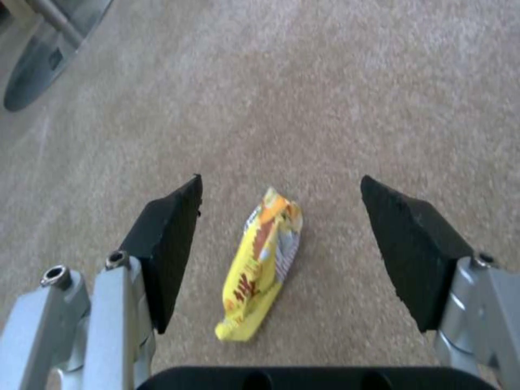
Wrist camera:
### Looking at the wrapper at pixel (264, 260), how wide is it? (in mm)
49 mm

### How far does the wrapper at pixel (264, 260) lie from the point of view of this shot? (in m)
0.208 m

